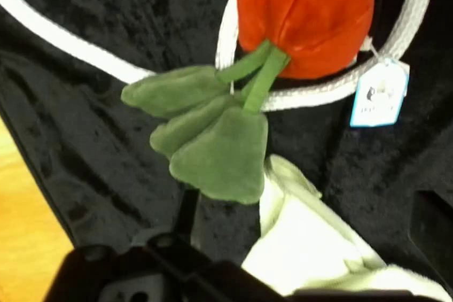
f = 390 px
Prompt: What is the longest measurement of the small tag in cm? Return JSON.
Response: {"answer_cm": 5.0}

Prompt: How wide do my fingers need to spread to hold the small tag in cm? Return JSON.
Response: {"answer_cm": 3.3}

